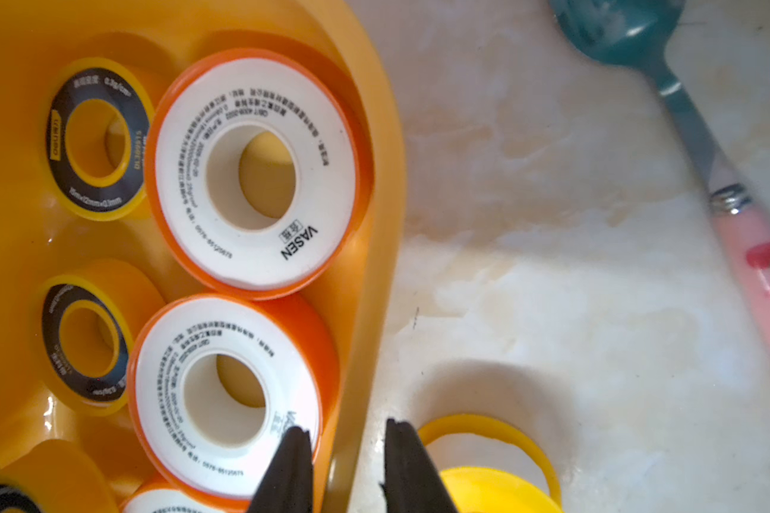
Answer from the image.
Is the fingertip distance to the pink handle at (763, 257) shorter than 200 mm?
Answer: Yep.
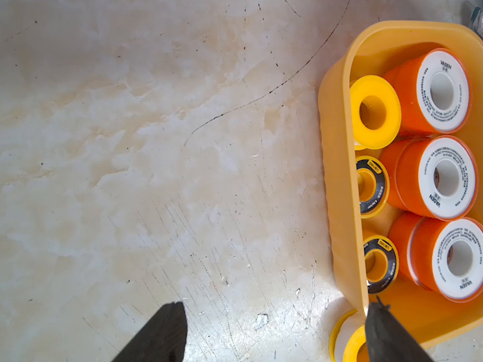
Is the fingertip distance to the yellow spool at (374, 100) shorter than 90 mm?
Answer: Nope.
